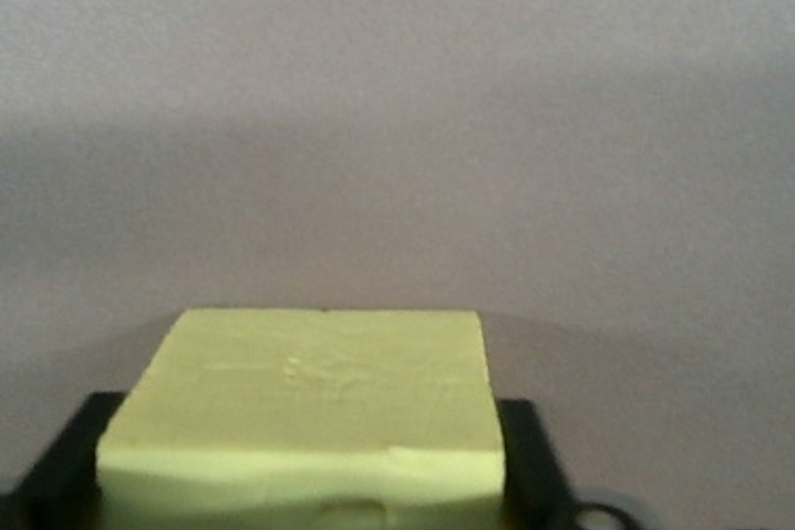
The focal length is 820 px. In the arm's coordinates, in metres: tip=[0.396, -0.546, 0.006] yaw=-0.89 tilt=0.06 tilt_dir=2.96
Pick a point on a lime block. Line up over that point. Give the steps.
Lime block: pixel (297, 458)
Where the gripper would land: (311, 457)
Error right in the picture ≈ 0.004 m
Error up in the picture ≈ 0.024 m
Picture right, in the arm's axes = (cos(yaw), sin(yaw)) = (cos(-0.89), sin(-0.89)) = (0.629, -0.777)
Picture up, in the arm's axes = (-sin(yaw), cos(yaw)) = (0.777, 0.629)
Move = error right * picture right + error up * picture up = 0.004 * (0.629, -0.777) + 0.024 * (0.777, 0.629) = (0.021, 0.012) m
Goal = tip + move = (0.396, -0.546) + (0.021, 0.012) = (0.417, -0.534) m
Distance to move = sqrt(0.021^2 + 0.012^2) = 0.024 m
Lined up already (within 0.02 m)? 0.024 >= 0.02, so no
